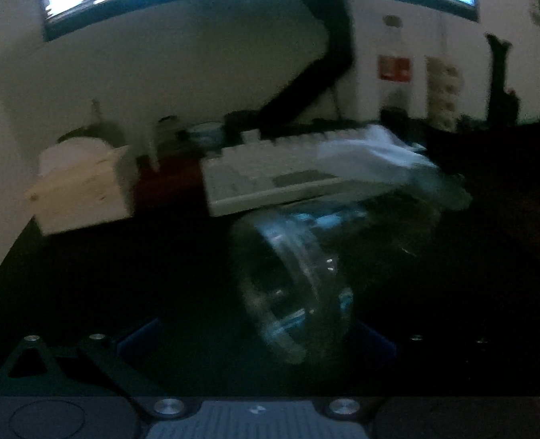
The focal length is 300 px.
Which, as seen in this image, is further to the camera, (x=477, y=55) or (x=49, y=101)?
(x=477, y=55)

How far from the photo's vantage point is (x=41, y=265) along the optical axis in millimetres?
280

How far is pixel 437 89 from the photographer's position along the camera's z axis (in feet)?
1.61

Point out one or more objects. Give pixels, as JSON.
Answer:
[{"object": "white tissue", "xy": [371, 151]}, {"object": "clear glass jar", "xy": [292, 287]}]

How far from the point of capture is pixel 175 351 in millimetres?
193

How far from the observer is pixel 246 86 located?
54.0cm

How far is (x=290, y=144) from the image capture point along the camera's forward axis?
42.7 cm

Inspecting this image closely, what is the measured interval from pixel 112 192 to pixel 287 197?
8.15 inches

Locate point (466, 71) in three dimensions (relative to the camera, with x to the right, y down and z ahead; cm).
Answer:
(53.3, -41.5, 60.9)

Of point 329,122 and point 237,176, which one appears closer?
point 237,176

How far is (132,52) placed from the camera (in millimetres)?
450

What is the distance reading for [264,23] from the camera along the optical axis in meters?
0.48

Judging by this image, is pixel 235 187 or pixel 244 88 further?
pixel 244 88

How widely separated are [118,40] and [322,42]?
1.284 ft

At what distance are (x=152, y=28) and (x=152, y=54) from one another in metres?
0.05

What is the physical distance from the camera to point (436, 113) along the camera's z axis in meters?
0.52

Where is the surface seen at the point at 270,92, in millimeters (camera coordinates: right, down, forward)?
(3, -252, 556)

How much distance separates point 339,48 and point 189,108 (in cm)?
32.1
